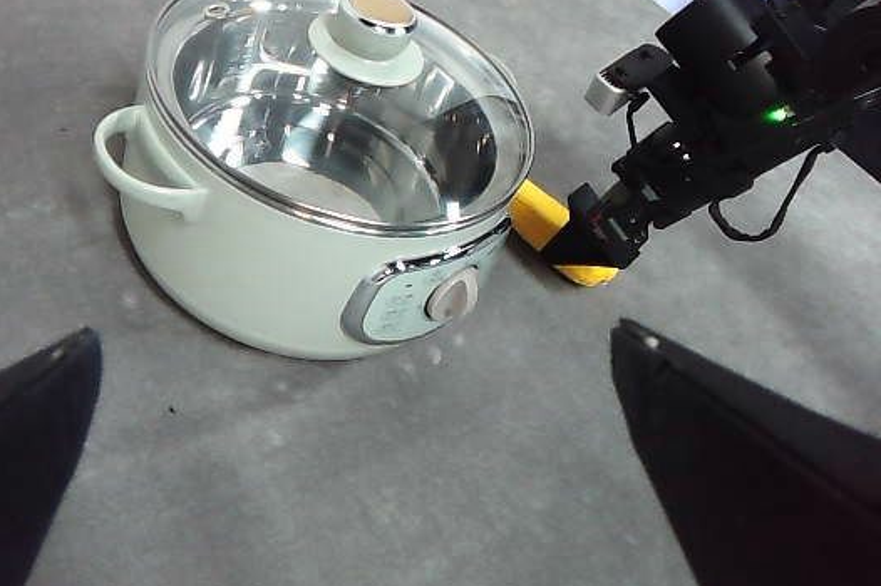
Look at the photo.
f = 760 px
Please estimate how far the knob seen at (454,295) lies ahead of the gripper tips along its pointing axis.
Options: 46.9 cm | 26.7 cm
26.7 cm
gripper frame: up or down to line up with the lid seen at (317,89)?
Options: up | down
down
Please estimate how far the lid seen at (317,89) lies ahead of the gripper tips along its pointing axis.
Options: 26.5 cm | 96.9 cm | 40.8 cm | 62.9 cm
40.8 cm
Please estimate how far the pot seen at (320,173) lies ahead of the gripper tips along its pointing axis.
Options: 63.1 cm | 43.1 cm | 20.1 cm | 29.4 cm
43.1 cm
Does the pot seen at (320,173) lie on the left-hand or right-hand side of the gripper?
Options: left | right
left
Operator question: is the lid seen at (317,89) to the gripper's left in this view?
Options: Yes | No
Yes
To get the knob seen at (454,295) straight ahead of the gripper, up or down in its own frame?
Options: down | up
down
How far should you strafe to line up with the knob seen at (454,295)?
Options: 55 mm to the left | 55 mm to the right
55 mm to the right
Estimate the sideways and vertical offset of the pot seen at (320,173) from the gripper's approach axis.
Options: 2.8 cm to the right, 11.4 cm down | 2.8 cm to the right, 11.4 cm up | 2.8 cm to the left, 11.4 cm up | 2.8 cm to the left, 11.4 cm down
2.8 cm to the left, 11.4 cm down
